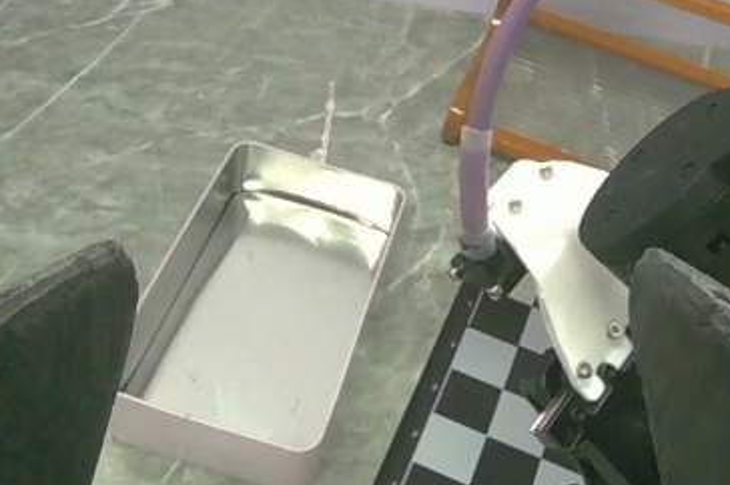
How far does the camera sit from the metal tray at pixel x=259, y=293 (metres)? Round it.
The metal tray at pixel x=259, y=293 sits about 0.53 m away.
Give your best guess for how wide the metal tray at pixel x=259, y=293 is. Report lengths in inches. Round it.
I'd put it at 5 in.
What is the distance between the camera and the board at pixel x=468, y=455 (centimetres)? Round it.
Around 46 cm.
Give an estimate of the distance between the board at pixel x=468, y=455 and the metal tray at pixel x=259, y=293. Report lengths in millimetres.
Somewhere around 162 mm.
